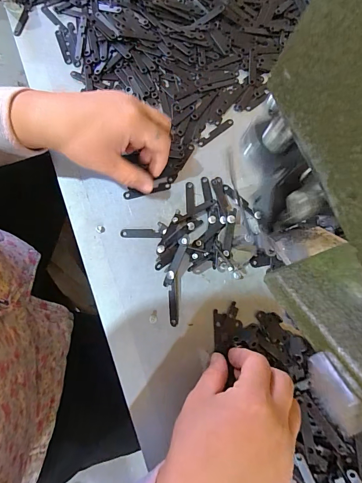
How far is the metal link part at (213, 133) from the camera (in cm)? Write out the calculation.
Edge pixels: (197, 145), (232, 119)
True span: about 5.0 cm
Span in pixels = sqrt((232 - 197)^2 + (145 - 119)^2) = 44 px
Focal length: about 310 px
Depth = focal length * true span / span in pixels = 310 * 5.0 / 44 = 35.2 cm
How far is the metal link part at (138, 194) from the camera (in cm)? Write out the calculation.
Edge pixels: (122, 196), (171, 186)
True span: about 5.4 cm
Span in pixels = sqrt((171 - 122)^2 + (196 - 186)^2) = 50 px
Depth = focal length * true span / span in pixels = 310 * 5.4 / 50 = 33.5 cm
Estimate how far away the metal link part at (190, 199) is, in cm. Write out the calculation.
Edge pixels: (190, 182), (190, 217)
True span: about 3.8 cm
Span in pixels = 217 - 182 = 35 px
Depth = focal length * true span / span in pixels = 310 * 3.8 / 35 = 33.7 cm
